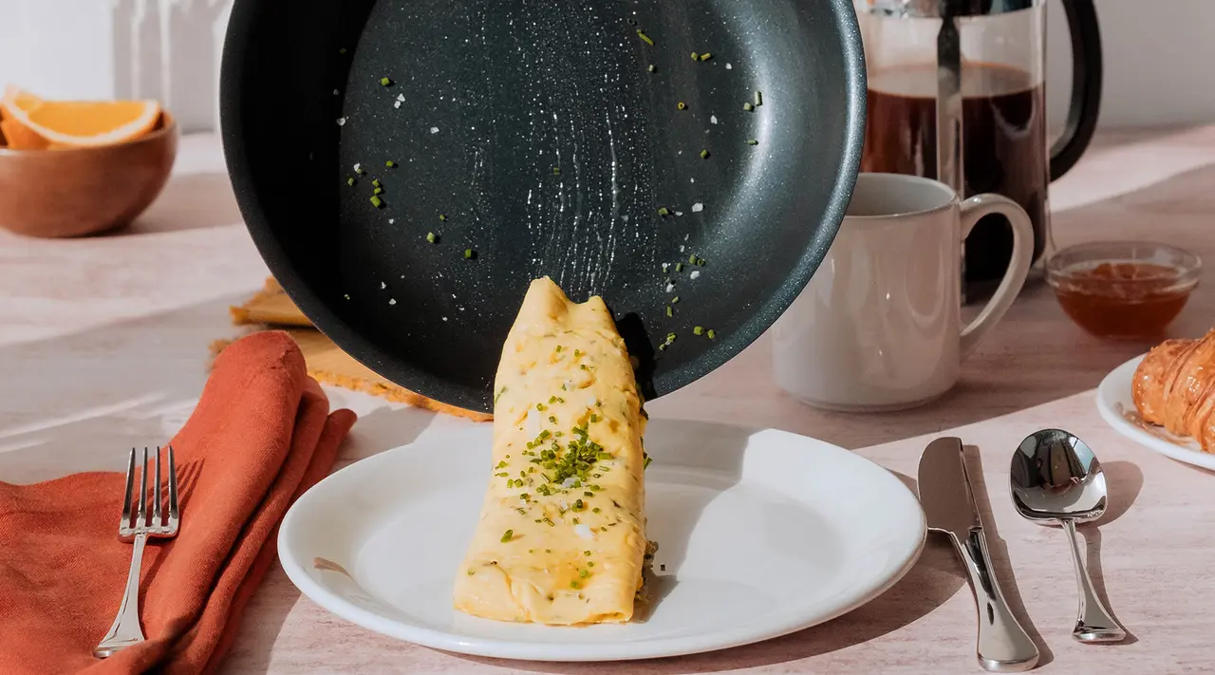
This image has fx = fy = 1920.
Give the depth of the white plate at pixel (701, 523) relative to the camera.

32.8 in

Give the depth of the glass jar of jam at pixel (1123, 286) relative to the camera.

40.2 in

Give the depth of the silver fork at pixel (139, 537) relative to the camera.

31.8 in

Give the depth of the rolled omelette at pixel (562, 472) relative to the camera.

31.4 in

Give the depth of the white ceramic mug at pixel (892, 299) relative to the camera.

36.8 in

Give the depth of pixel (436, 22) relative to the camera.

36.2 in

